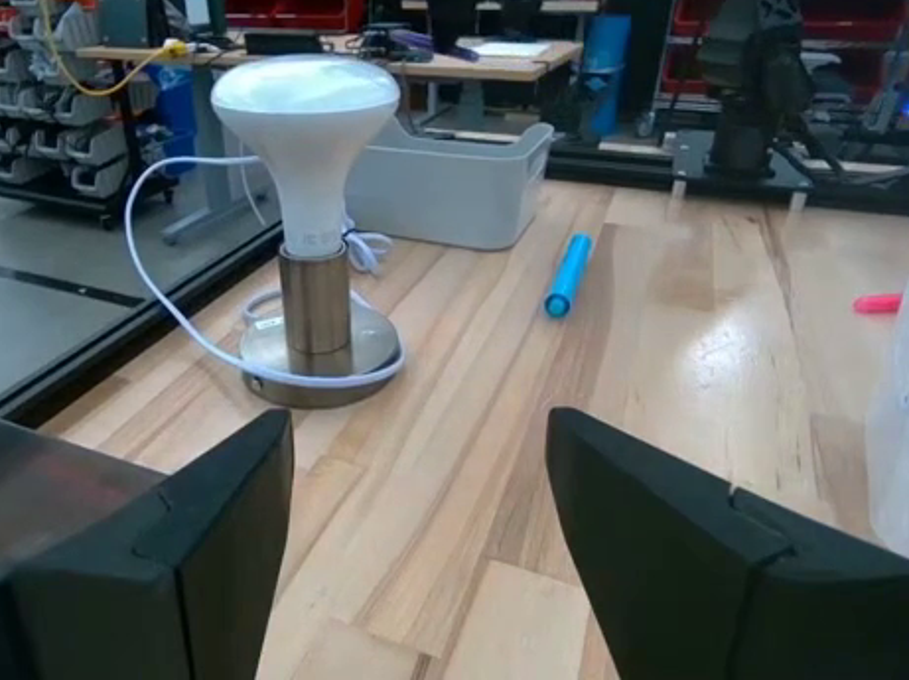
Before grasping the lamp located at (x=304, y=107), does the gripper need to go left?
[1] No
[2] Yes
2
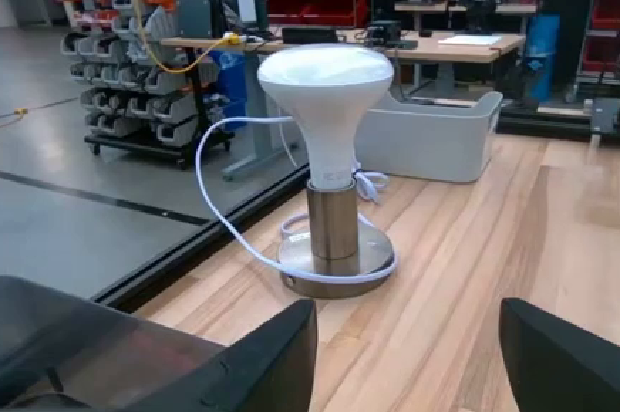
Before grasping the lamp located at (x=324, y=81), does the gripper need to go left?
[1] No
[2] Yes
2
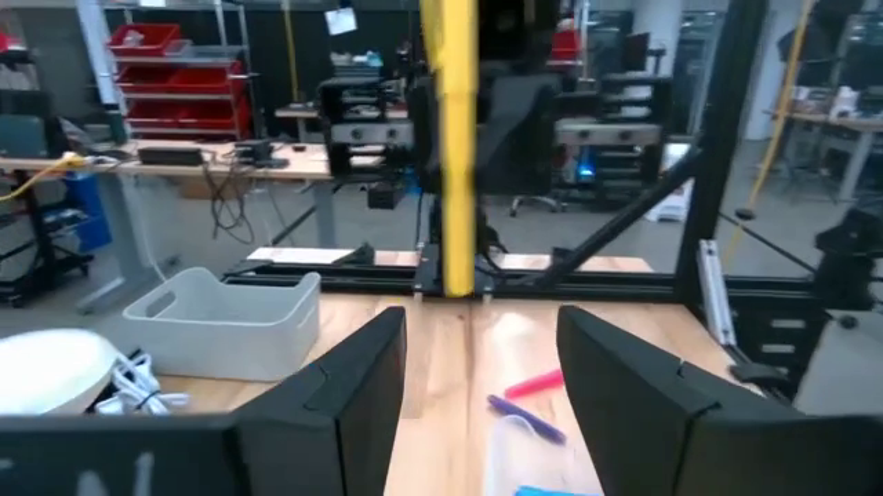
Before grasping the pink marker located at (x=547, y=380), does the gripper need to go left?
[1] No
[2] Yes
1
